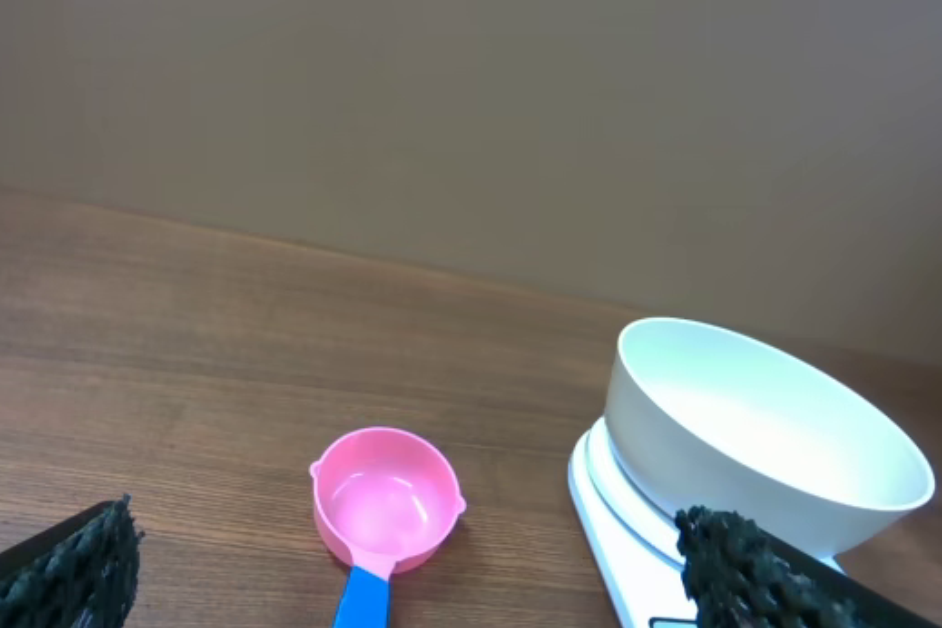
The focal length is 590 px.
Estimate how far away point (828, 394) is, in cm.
36.8
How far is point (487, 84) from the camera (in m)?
0.55
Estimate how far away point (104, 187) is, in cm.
56.8
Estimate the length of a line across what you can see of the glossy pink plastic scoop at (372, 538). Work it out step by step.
Real size ≈ 6.0 cm
Endpoints: (324, 543), (449, 532)
Size in the image = sqrt((449 - 324)^2 + (543 - 532)^2) = 125 px
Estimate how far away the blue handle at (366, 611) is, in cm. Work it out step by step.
Real size ≈ 2.0 cm
Endpoints: (337, 609), (386, 613)
Size in the image = sqrt((386 - 337)^2 + (613 - 609)^2) = 49 px
Distance from the camera = focal length * real size / size in the image = 590 * 2.0 / 49 = 24.1 cm
